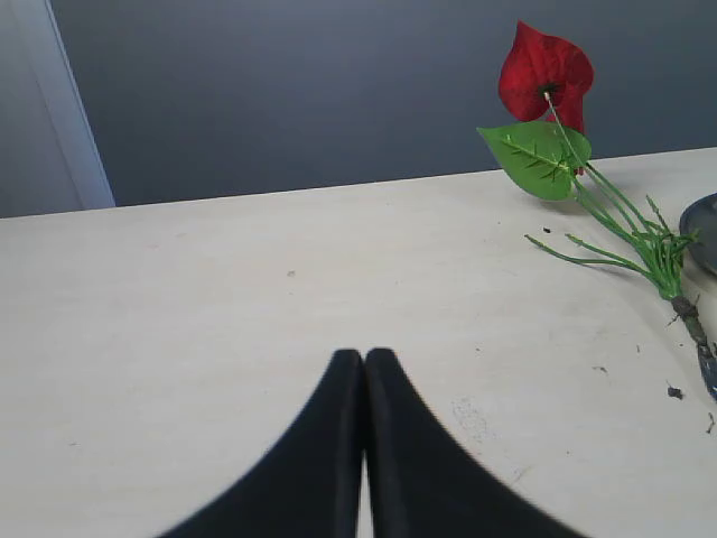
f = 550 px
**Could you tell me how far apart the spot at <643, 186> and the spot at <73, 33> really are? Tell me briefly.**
About 89.8cm, straight-line.

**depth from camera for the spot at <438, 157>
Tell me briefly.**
Approximately 108.9cm.

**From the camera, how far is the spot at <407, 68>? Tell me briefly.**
About 99.8cm.

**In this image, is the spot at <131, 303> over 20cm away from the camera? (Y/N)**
Y

